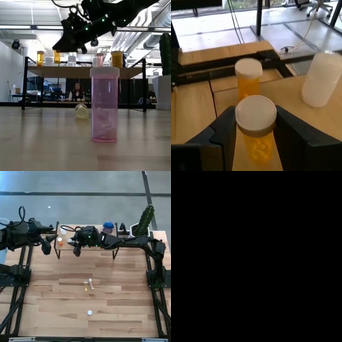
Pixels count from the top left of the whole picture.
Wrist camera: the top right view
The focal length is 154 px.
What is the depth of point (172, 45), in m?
1.25
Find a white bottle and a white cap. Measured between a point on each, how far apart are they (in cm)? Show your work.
White bottle: pixel (321, 78), depth ≈ 16.5 cm
White cap: pixel (255, 124), depth ≈ 8.7 cm
Offset in the image plane ≈ 8.4 cm
Depth offset = 16.5 - 8.7 = 7.8 cm
Straight-line distance = sqrt(offset in the image plane^2 + depth offset^2) = sqrt(8.4^2 + 7.8^2) = 11.5 cm
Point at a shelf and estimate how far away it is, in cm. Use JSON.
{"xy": [289, 97], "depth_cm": 20.0}
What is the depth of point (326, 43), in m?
2.36
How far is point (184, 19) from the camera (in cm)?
310.2
